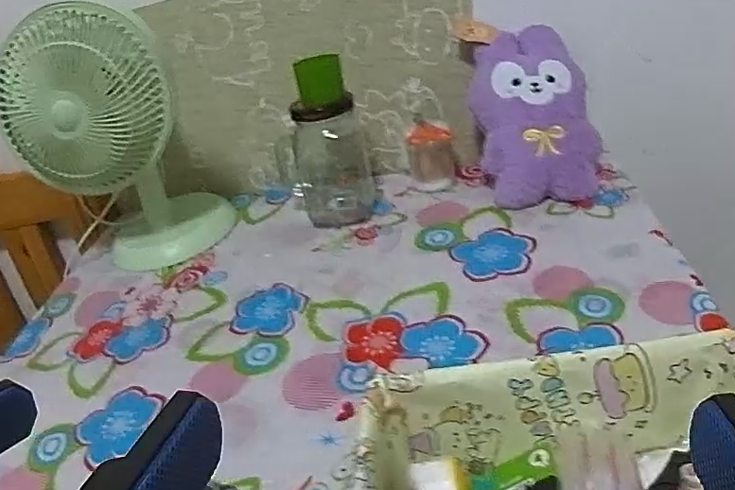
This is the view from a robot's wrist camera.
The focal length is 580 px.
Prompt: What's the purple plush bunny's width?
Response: 0.120 meters.

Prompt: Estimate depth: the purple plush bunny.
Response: 0.630 meters.

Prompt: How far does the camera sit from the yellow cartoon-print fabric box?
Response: 0.287 meters.

